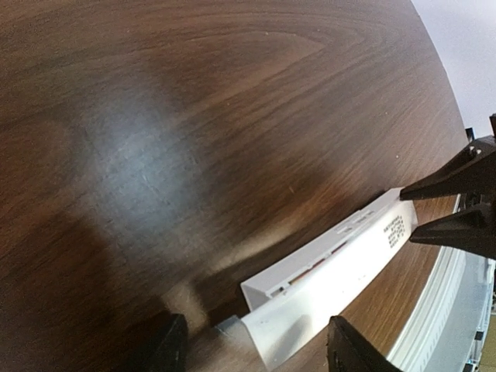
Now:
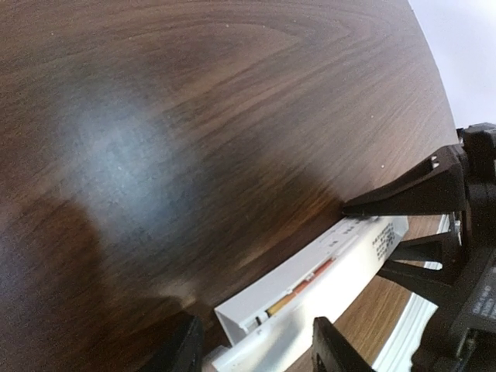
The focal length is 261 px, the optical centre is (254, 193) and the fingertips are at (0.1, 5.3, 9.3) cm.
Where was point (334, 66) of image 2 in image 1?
[353, 68]
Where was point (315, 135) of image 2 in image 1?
[340, 126]
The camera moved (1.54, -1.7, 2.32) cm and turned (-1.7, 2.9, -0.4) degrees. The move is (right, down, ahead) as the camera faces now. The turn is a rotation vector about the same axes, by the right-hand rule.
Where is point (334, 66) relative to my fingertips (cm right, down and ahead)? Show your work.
Same point in image 1: (353, 68)
Lens distortion: too large to triangulate
Depth ≈ 16.9 cm
Right of the camera ≈ 5.8 cm
Down from the camera ≈ -9.3 cm
From the fingertips = (right, down, depth) - fingertips = (5.8, -9.3, 16.9) - (0.1, 5.3, 9.3) = (5.7, -14.6, 7.6) cm
Is that point where the fingertips would close? no
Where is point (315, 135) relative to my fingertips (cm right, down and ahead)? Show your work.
Same point in image 1: (340, 126)
Lens distortion: too large to triangulate
Depth ≈ 14.9 cm
Right of the camera ≈ 3.6 cm
Down from the camera ≈ -3.5 cm
From the fingertips = (right, down, depth) - fingertips = (3.6, -3.5, 14.9) - (0.1, 5.3, 9.3) = (3.5, -8.8, 5.6) cm
Is that point where the fingertips would close? no
